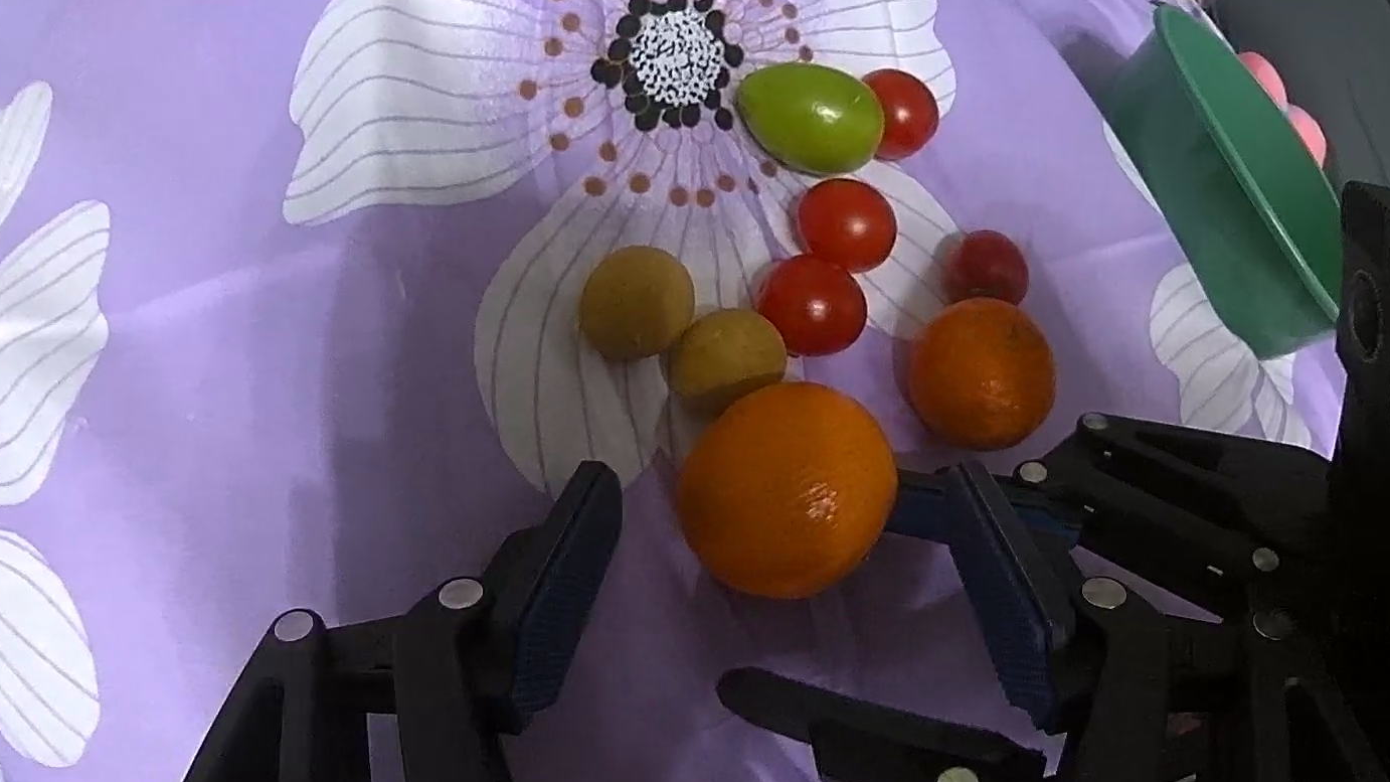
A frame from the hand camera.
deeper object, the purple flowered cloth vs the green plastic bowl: The green plastic bowl
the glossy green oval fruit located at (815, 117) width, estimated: 4.3 cm
